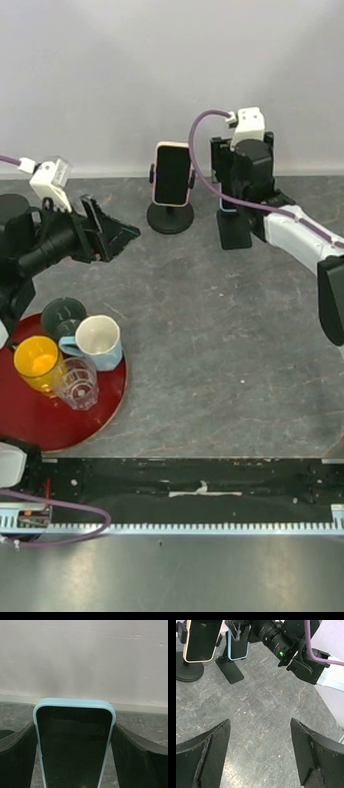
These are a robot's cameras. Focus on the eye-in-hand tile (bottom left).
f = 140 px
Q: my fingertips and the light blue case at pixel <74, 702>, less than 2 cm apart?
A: No
